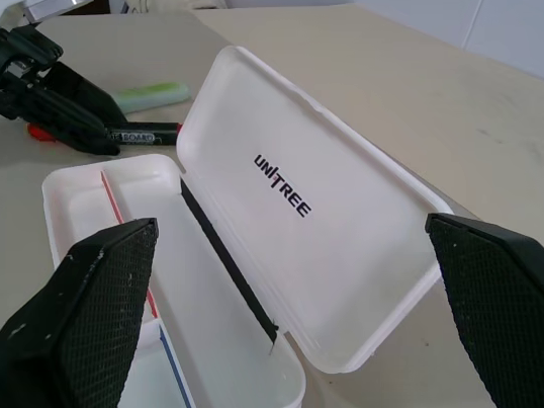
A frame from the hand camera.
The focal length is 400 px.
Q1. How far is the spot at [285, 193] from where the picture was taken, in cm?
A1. Approx. 19.8cm.

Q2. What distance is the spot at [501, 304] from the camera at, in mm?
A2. Approx. 73mm.

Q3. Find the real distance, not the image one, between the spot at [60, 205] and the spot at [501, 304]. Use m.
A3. Approx. 0.276m.

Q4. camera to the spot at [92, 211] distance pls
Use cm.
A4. Approx. 27.4cm.

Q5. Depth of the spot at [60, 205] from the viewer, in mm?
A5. Approx. 272mm.

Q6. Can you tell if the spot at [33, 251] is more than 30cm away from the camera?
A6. No.

